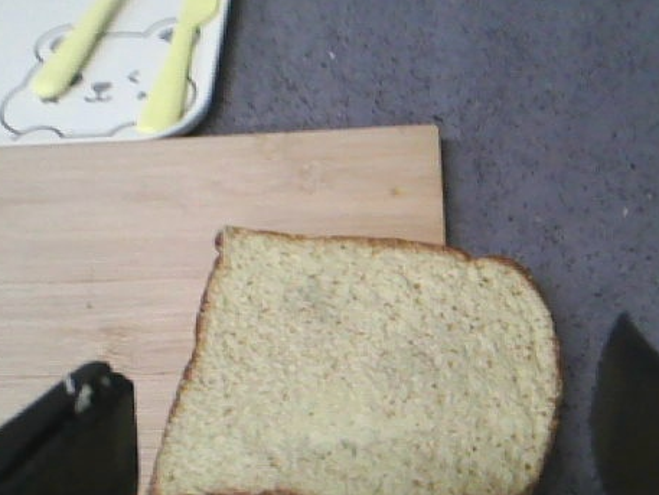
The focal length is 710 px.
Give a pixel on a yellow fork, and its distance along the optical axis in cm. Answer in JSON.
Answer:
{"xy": [97, 13], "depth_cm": 43.4}

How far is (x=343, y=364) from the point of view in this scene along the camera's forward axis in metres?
0.277

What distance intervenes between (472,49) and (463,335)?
192 mm

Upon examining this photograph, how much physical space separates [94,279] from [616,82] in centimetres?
28.2

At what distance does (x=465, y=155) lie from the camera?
359 mm

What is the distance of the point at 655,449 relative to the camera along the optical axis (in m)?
0.095

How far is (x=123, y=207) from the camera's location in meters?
0.348

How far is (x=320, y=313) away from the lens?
0.950 ft

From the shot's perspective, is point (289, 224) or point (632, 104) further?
point (632, 104)

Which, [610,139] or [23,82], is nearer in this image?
[610,139]

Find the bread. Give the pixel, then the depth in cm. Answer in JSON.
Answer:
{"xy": [359, 381], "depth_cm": 27.2}

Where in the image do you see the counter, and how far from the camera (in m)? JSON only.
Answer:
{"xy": [580, 72], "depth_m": 0.379}

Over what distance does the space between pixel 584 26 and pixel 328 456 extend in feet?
0.928

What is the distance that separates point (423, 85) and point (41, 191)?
0.207 meters

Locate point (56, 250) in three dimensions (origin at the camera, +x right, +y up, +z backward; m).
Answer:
(-0.128, -0.001, -0.340)

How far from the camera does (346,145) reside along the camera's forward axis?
351 mm

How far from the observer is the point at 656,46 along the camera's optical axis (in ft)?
1.252

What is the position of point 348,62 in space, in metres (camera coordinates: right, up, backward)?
(0.011, 0.106, -0.403)

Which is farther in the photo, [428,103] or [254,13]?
[254,13]

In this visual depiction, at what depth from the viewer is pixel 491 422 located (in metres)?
0.258
